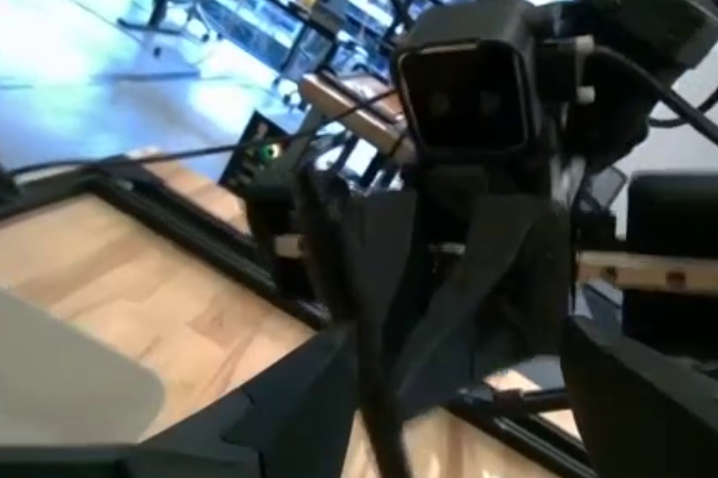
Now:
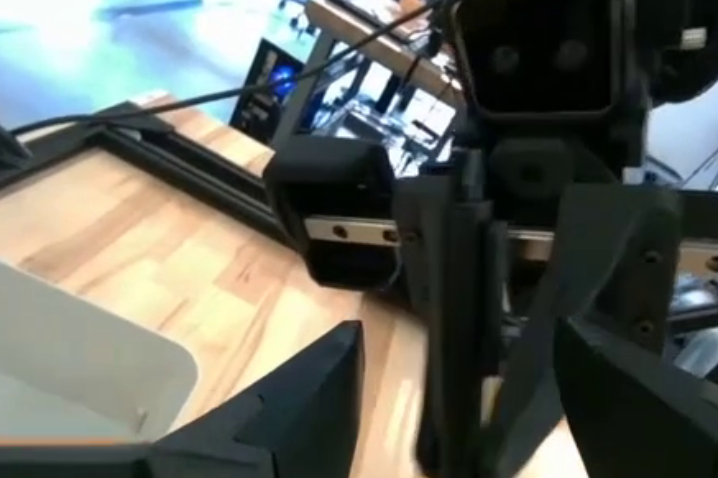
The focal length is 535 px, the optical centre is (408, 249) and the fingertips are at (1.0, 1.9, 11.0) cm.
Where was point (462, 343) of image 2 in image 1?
[398, 326]
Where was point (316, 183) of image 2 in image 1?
[284, 200]
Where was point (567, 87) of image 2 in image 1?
[490, 129]
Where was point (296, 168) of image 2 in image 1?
[269, 188]
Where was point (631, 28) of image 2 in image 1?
[532, 82]
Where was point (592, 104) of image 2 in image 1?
[508, 142]
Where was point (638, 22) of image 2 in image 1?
[537, 77]
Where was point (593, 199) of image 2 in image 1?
[498, 204]
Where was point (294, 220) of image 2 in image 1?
[267, 238]
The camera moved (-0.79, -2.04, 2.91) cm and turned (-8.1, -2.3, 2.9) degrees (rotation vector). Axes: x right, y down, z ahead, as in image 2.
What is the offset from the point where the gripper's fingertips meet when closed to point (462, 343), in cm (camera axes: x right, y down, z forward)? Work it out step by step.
In image 1: (398, 326)
Lens distortion: small
Corrected for the turn = (398, 326) rotated by (8.1, 2.3, -2.9) degrees = (421, 250)
Disparity in y = 250 - 343 = -93 px
Pixels from centre = 250 - 249 = 1 px
Depth = (focal length × move down - pixels from centre × move ahead) / disparity = (535 × (-2.04) - 1 × 2.91) / (-93) = (-1091.4 - 2.91) / (-93) = -1094.31 / (-93) = 11.8 cm
Right of the camera = (x - centre x) × depth / focal length = (462 - 408) × 11.8 / 535 = 1.2 cm
Down from the camera = (y - centre y) × depth / focal length = (343 - 249) × 11.8 / 535 = 2.1 cm
From the fingertips = (right, down, depth) - fingertips = (1.2, 2.1, 11.8) - (1.0, 1.9, 11.0) = (0.2, 0.2, 0.8) cm
Would closing now pinch that exact spot? maybe
